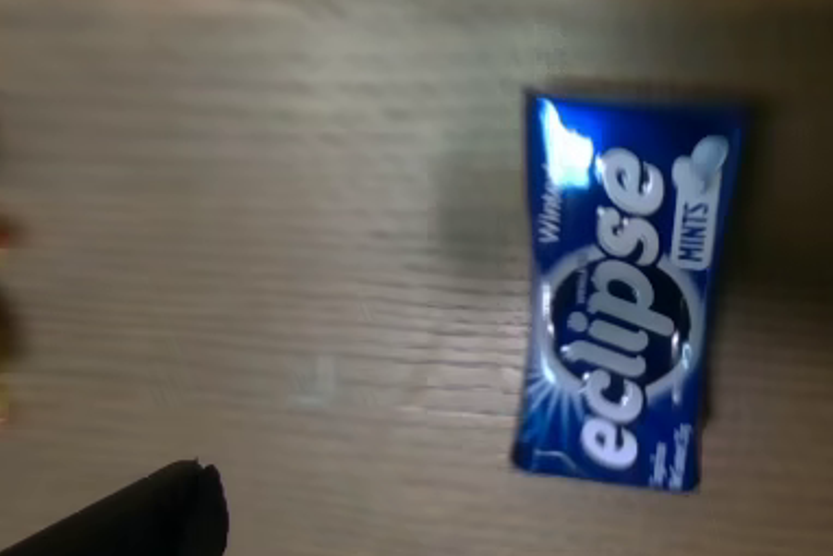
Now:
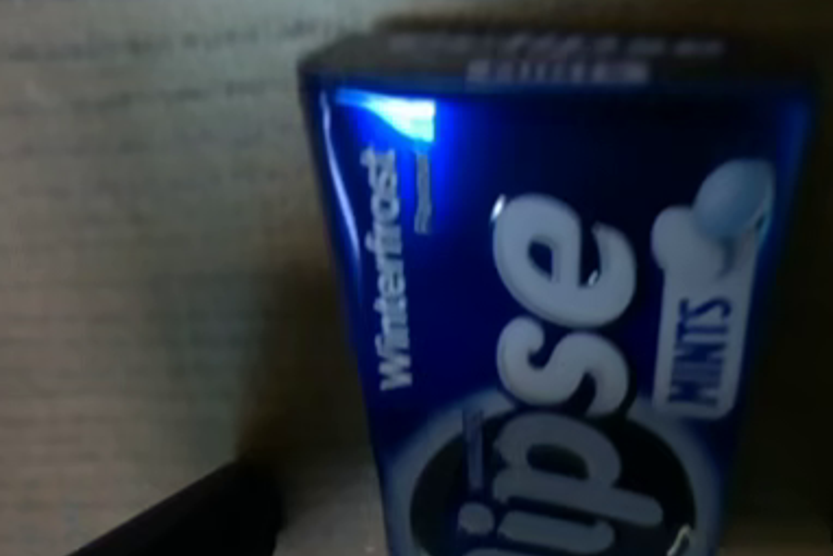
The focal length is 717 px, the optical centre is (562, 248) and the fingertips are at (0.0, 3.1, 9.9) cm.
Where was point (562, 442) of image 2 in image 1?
[624, 279]
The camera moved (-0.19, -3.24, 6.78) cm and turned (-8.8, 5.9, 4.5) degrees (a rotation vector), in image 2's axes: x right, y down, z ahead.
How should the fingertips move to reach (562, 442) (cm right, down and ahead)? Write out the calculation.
In image 1: (624, 279)
Lens distortion: small
Without the rotation = (624, 279) rotated by (8.8, -5.9, -4.5) degrees = (548, 167)
Parallax in y = 167 - 442 = -275 px
Pixels from centre = 167 - 248 = -81 px
Depth = (focal length × move down - pixels from centre × move ahead) / parallax = (717 × (-3.24) - (-81) × 6.78) / (-275) = (-2323.08 - (-549.18)) / (-275) = -1773.9 / (-275) = 6.5 cm
Right of the camera = (x - centre x) × depth / focal length = (562 - 562) × 6.5 / 717 = 0.0 cm
Down from the camera = (y - centre y) × depth / focal length = (442 - 248) × 6.5 / 717 = 1.8 cm
Offset = (right, down, depth) - fingertips = (0.0, 1.8, 6.5) - (0.0, 3.1, 9.9) = (0.0, -1.3, -3.4) cm
Would the fingertips close on that exact spot? no
